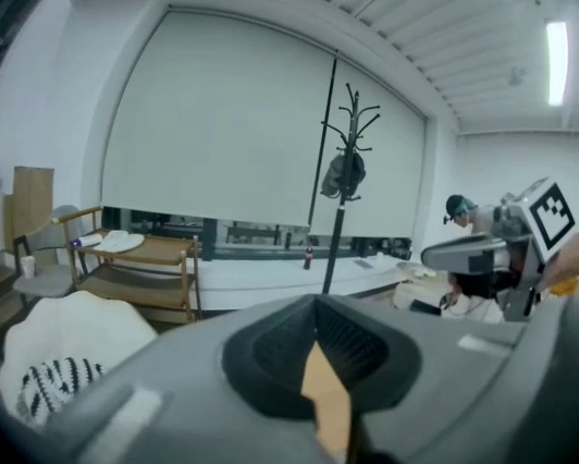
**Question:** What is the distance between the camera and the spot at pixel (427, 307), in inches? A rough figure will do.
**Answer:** I'd say 39 inches.

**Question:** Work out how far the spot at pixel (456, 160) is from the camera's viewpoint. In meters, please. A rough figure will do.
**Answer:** It's about 1.80 meters away.

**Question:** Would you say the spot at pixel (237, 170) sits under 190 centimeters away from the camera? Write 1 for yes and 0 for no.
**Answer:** 1

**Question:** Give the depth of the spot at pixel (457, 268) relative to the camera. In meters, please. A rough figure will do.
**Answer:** Approximately 0.13 meters.

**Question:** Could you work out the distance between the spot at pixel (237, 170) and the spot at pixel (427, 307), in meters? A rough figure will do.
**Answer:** Looks like 1.81 meters.

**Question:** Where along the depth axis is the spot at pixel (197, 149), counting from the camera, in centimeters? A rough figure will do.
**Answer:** Looks like 100 centimeters.

